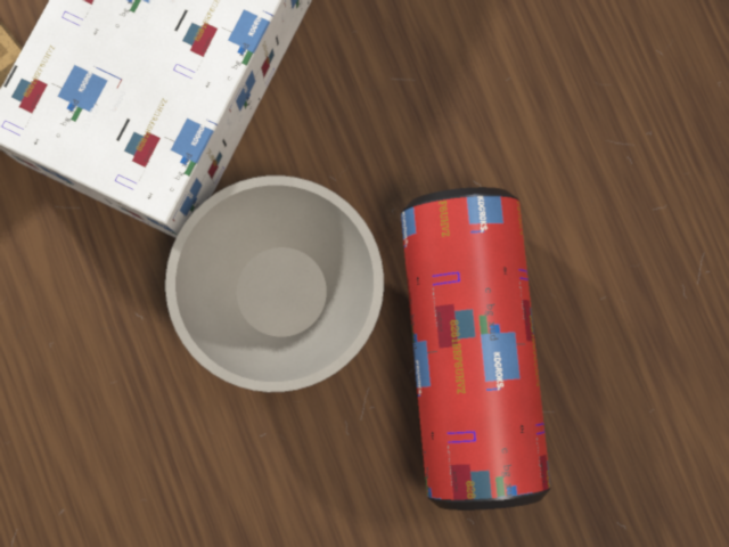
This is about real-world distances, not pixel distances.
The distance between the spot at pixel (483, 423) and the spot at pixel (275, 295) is 118 mm.
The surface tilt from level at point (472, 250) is 1 degree.
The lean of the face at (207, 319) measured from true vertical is 30 degrees.
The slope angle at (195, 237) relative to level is 70 degrees.
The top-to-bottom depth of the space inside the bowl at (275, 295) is 38 mm.
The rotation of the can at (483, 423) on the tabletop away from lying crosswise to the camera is 85 degrees.
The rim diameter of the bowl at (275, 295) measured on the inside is 85 mm.
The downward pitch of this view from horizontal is 83 degrees.
